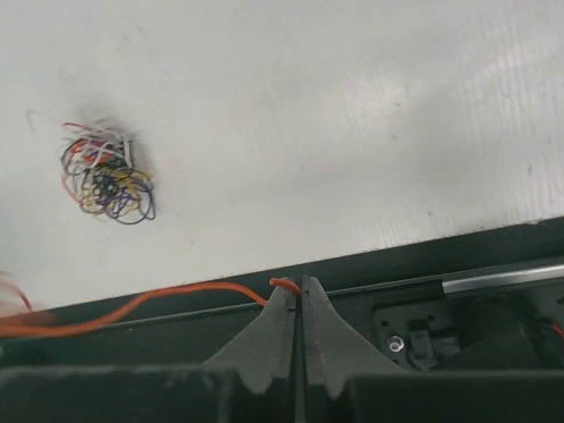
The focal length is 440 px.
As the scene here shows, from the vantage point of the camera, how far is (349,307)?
395 millimetres

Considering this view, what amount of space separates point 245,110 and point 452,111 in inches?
6.54

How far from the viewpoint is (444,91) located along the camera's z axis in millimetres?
324

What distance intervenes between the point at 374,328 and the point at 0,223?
42.2 cm

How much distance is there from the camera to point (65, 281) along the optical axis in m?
0.497

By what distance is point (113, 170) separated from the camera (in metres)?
0.396

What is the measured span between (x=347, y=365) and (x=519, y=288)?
0.324m

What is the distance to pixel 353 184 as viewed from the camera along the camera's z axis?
365mm

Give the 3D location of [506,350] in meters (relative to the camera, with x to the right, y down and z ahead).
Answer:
(0.128, 0.079, 0.241)

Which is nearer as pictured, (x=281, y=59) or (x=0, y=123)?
(x=281, y=59)

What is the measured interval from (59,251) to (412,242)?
372 millimetres

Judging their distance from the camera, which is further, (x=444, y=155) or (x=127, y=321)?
(x=127, y=321)

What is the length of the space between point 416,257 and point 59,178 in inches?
14.12

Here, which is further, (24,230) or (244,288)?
(24,230)

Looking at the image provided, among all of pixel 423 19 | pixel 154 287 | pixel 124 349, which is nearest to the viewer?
pixel 423 19

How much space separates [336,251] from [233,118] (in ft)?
0.474

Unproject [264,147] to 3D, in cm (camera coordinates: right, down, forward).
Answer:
(-1.5, -5.4, 38.1)

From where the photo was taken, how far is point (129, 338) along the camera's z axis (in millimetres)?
486

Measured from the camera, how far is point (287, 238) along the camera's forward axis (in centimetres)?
39.8

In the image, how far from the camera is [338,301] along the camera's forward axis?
1.303 ft

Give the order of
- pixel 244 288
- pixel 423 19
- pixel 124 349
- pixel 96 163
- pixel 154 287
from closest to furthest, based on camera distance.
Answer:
pixel 423 19
pixel 96 163
pixel 244 288
pixel 154 287
pixel 124 349

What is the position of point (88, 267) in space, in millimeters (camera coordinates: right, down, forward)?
(-207, 60, 480)

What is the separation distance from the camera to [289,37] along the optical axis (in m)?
0.350
